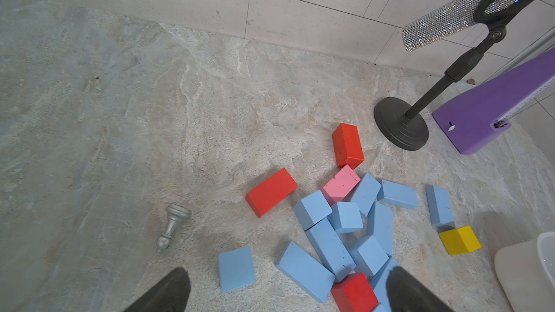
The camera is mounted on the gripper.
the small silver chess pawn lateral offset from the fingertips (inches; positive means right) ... -4
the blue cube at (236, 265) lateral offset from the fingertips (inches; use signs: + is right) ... -2
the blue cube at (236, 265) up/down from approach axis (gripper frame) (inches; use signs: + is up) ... -3
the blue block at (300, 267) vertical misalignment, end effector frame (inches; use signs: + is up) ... -4
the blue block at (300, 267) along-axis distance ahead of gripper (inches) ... 3
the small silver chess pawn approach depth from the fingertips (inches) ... 3
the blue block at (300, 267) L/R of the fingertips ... right
